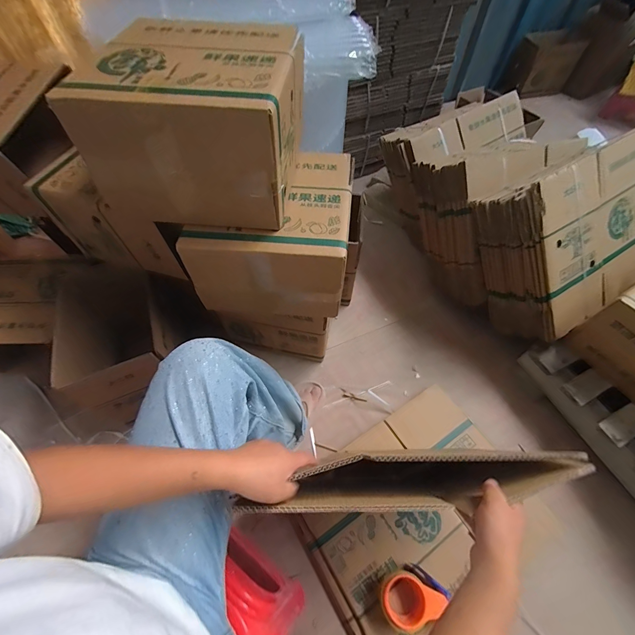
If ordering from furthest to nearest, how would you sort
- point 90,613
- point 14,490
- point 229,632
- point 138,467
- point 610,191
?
1. point 610,191
2. point 229,632
3. point 138,467
4. point 14,490
5. point 90,613

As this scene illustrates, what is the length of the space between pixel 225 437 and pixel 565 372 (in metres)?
0.857

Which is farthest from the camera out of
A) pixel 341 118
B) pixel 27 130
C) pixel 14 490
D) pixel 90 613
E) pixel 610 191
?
pixel 341 118

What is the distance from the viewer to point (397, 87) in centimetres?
118.7

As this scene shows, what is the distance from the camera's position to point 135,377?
691 mm

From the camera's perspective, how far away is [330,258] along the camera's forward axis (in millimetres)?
544

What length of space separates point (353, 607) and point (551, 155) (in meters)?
1.261

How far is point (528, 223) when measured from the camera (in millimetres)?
735

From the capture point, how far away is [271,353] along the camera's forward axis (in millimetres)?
971

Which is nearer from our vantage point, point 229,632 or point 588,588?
point 229,632

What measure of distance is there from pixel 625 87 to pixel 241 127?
2.141 metres

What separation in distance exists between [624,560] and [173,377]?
99.2 cm

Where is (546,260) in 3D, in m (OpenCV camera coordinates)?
(0.523, -0.130, 0.729)

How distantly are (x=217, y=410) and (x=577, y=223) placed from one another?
859mm

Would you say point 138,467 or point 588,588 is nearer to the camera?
point 138,467

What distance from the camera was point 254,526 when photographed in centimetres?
75.2

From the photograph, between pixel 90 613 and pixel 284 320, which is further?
pixel 284 320

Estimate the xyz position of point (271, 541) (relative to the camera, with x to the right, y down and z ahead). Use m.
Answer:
(-0.106, 0.522, 0.742)

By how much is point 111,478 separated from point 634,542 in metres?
1.012

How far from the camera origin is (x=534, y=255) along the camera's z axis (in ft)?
2.508

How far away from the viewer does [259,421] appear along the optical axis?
627 millimetres

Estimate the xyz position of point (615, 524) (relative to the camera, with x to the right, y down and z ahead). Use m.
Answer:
(0.668, 0.463, 0.714)

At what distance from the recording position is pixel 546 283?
754 mm
